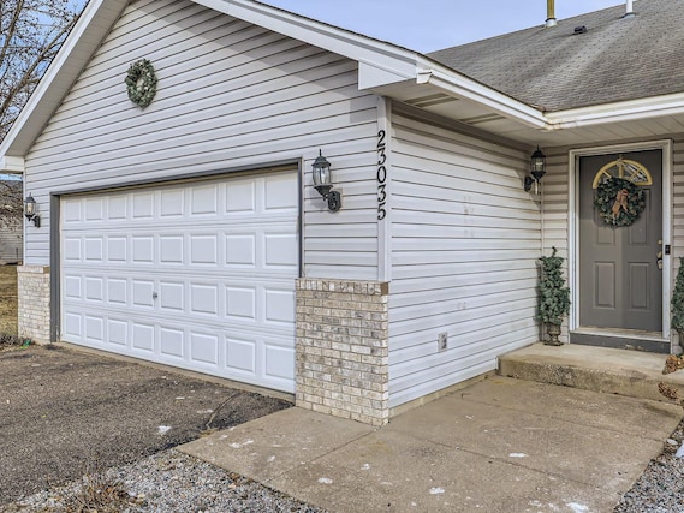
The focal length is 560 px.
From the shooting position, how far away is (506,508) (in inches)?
117

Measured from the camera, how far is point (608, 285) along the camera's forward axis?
6.19 m

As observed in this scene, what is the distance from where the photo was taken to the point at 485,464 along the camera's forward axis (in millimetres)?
3556

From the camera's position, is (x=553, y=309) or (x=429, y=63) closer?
(x=429, y=63)

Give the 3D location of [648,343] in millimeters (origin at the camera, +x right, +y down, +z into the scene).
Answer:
(3121, 882, 5810)

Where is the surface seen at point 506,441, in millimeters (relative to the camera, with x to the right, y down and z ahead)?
(1145, 1288, 3947)

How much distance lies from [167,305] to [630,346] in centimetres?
504

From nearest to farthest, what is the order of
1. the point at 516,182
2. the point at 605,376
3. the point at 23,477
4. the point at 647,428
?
the point at 23,477, the point at 647,428, the point at 605,376, the point at 516,182

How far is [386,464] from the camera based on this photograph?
11.7 feet

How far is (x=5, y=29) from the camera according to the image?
12843mm

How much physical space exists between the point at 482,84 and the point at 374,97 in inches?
34.0

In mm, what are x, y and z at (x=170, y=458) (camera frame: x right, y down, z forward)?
(-1134, 1332, 3690)

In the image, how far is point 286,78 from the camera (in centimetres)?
504

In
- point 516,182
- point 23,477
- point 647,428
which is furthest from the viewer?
point 516,182

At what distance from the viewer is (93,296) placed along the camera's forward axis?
7477 millimetres

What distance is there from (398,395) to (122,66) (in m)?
5.23

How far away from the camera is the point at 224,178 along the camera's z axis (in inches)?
227

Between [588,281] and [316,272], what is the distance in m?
3.31

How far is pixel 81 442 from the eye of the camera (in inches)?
158

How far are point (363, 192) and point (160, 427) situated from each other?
7.96ft

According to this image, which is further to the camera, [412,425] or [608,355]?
[608,355]

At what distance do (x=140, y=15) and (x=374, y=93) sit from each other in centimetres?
379

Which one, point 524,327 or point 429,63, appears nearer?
point 429,63
